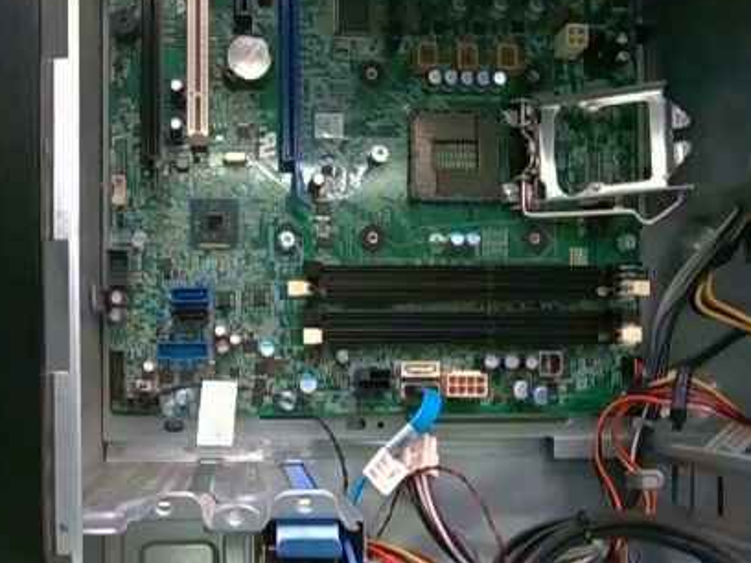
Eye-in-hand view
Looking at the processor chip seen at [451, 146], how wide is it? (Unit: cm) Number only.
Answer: 4.0
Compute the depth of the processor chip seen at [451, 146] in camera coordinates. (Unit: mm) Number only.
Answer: 330
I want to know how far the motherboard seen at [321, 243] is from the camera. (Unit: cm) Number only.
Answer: 32.7
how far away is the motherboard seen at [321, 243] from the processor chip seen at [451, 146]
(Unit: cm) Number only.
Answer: 7.5
